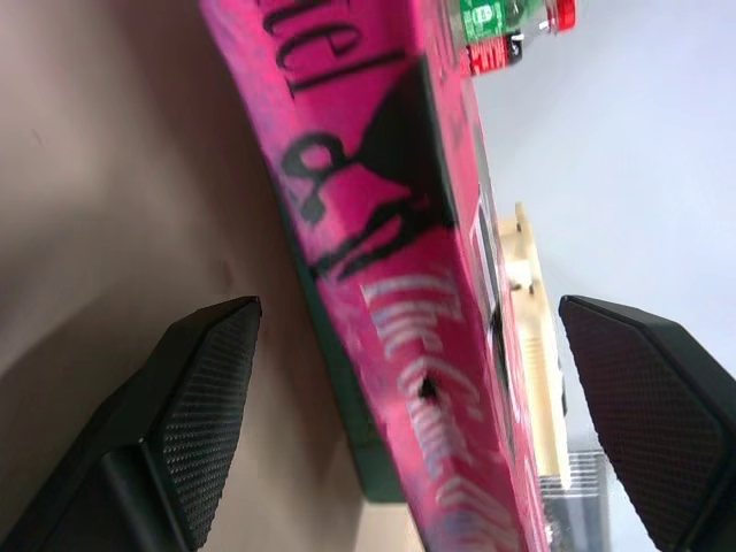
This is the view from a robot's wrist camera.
Distance of the spot at pixel 260,115 relative to the spot at pixel 66,259 (mm)?
Answer: ~41 mm.
distance camera the spot at pixel 260,115
[mm]
Answer: ~64 mm.
How far does the camera sit from the spot at pixel 86,167 (mm)?
Answer: ~82 mm.
Find the distance between the spot at pixel 93,59 and the camera. [mm]
Answer: ~89 mm.
I'd like the distance from the camera to the spot at pixel 66,259. [mm]
Answer: ~74 mm.
distance from camera to the spot at pixel 114,350 (mm)?
Answer: ~79 mm.
